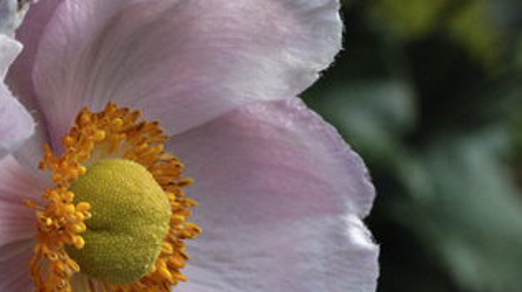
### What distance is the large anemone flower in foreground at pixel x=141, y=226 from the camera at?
17.8 cm

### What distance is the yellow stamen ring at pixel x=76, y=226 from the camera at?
17.9 cm

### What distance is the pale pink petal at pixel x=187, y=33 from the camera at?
18.5 cm

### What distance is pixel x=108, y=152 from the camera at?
18.9 cm

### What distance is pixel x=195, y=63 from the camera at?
18.6 cm

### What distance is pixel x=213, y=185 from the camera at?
19.0 cm

